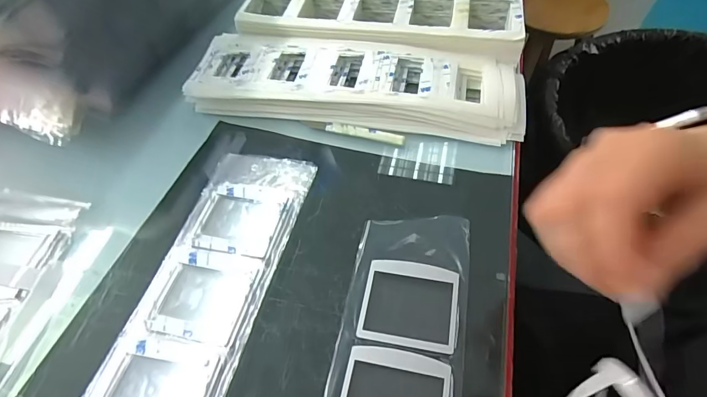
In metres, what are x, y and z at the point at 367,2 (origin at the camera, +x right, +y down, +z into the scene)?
(0.017, -0.234, 0.471)

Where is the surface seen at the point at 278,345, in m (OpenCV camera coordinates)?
(-0.050, 0.100, 0.284)

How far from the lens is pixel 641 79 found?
0.792m

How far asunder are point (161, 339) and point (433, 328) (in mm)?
186

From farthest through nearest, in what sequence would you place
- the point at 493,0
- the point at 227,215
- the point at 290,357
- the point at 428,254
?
the point at 493,0 → the point at 227,215 → the point at 428,254 → the point at 290,357

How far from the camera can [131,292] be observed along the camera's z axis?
32.5 cm

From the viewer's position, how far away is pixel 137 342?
290 mm

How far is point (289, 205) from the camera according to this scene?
0.344 m

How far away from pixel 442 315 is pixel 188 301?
0.183 m

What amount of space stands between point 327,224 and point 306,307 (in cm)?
6.9

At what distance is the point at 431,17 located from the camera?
0.471m

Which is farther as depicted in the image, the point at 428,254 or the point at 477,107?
the point at 477,107

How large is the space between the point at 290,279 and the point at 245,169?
11.9 centimetres

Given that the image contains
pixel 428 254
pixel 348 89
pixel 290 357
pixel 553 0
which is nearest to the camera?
pixel 290 357

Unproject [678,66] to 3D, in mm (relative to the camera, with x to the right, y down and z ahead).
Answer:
(667, -270, 776)

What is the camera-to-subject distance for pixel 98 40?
0.401 m

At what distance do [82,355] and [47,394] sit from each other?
0.088ft

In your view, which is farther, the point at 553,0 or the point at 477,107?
the point at 553,0

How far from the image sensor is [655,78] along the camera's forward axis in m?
0.789

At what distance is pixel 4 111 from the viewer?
0.381 m

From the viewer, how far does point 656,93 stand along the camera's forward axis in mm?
807

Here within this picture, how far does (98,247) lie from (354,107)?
0.247 meters

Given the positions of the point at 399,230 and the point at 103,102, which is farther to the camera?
the point at 103,102
